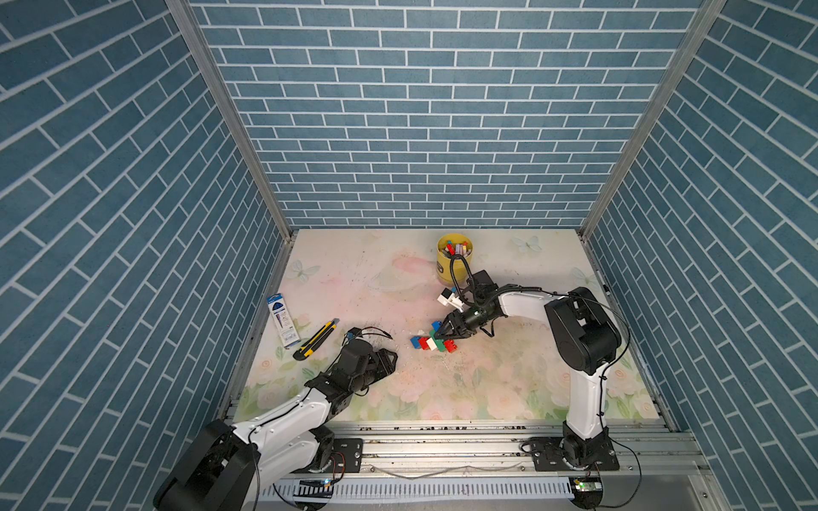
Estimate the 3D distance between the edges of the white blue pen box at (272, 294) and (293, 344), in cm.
19.8
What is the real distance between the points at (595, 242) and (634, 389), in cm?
56.2
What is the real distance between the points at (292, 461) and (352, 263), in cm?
66.7
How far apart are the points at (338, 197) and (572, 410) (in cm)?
95.9
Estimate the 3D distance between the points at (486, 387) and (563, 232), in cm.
71.2
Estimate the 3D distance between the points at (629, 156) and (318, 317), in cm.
110.7
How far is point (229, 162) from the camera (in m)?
0.917
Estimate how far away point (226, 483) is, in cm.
41.0
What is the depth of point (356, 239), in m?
1.221
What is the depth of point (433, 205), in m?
1.177
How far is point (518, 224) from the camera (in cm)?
124.8
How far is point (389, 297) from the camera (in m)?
1.040
